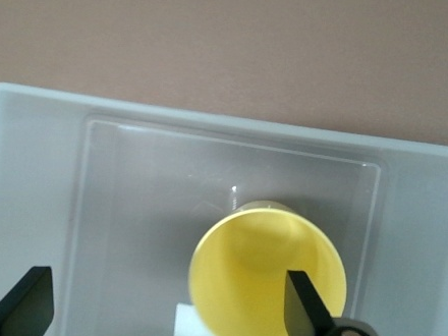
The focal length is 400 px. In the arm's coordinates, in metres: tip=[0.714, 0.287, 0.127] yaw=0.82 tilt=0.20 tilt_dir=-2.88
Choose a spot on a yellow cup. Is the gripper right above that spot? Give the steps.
Yellow cup: at (242, 260)
Going straight down, the gripper lands at: (187, 266)
Offset right in the picture ≈ 0.023 m
Offset up in the picture ≈ -0.018 m
Picture right, in the arm's axes = (cos(yaw), sin(yaw)) = (cos(0.82), sin(0.82)) = (0.682, 0.731)
Picture up, in the arm's axes = (-sin(yaw), cos(yaw)) = (-0.731, 0.682)
Move = offset right × picture right + offset up × picture up = 0.023 × (0.682, 0.731) + (-0.018) × (-0.731, 0.682) = (0.029, 0.005) m
New position = tip + move = (0.714, 0.287) + (0.029, 0.005) = (0.743, 0.292) m
Distance to move = √(0.029² + 0.005²) = 0.029 m
Lined up (within 0.02 m)? 0.029 ≥ 0.02, so no
